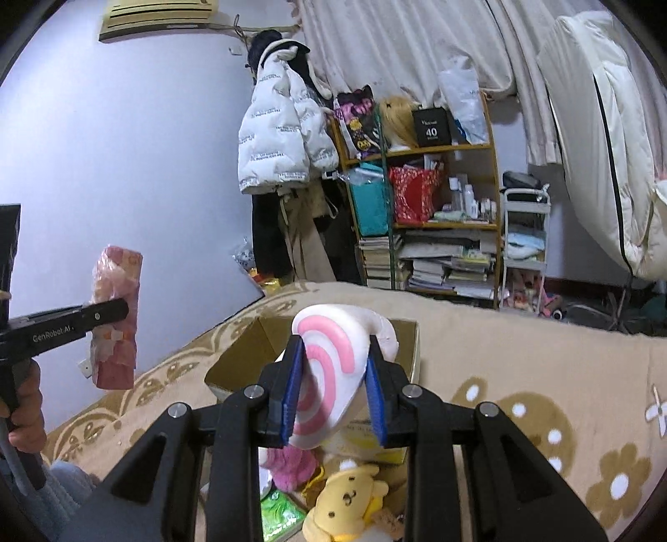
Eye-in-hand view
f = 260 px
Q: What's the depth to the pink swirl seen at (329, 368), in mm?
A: I'd estimate 109 mm.
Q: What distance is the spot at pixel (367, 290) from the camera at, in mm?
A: Its depth is about 642 mm.
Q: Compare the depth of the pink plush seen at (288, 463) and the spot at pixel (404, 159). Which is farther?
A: That would be the spot at pixel (404, 159).
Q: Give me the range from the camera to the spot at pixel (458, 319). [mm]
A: Maybe 453 mm.
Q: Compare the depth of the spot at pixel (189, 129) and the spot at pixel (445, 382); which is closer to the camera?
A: the spot at pixel (445, 382)
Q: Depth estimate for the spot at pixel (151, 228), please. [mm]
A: The camera is 1019 mm from the spot at pixel (151, 228).
